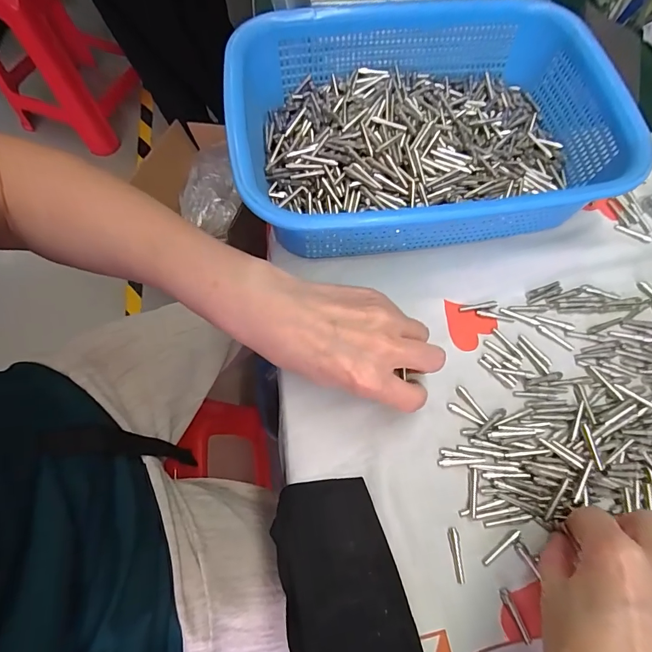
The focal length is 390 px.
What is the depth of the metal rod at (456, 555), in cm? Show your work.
Opposite edges: (452, 526), (461, 585)
True size: about 3.6 cm
Size in pixels = sqrt((461 - 452)^2 + (585 - 526)^2) = 60 px
Distance = focal length * true size / size in pixels = 390 * 3.6 / 60 = 23.4 cm
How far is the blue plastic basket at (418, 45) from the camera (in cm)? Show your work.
Opposite edges: (228, 142), (641, 110)
True size: about 32.9 cm
Size in pixels = sqrt((641 - 228)^2 + (142 - 110)^2) = 414 px
Distance = focal length * true size / size in pixels = 390 * 32.9 / 414 = 31.0 cm
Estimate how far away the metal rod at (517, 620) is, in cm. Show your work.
Opposite edges: (501, 589), (526, 644)
True size: about 3.5 cm
Size in pixels = sqrt((526 - 501)^2 + (644 - 589)^2) = 60 px
Distance = focal length * true size / size in pixels = 390 * 3.5 / 60 = 22.8 cm
